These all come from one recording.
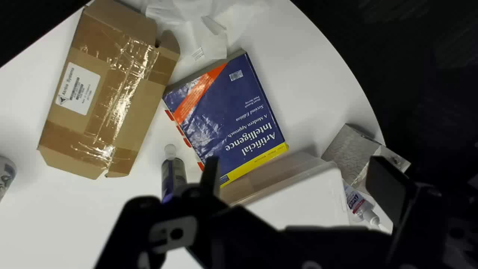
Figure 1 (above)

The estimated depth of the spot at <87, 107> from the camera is 46.6 centimeters.
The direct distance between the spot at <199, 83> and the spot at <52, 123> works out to 26.0 centimeters.
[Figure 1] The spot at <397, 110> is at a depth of 171.6 centimeters.
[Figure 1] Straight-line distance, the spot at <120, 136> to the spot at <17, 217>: 30.6 centimeters.
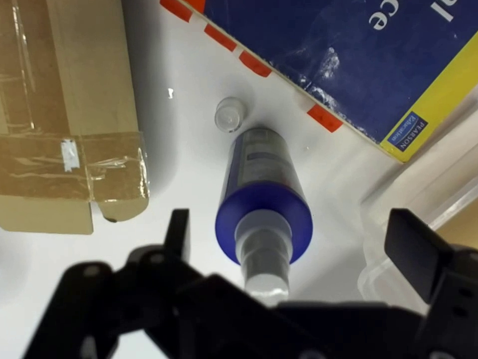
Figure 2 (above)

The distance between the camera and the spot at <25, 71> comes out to 23.8 centimeters.
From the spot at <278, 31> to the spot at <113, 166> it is 14.9 centimeters.
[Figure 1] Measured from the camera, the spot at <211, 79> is 51.9 centimeters away.
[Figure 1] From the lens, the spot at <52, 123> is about 46.8 centimeters away.
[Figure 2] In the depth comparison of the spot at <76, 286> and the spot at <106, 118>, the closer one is the spot at <76, 286>.
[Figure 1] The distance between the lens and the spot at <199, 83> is 51.6 centimeters.
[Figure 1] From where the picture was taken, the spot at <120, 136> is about 49.4 centimeters away.
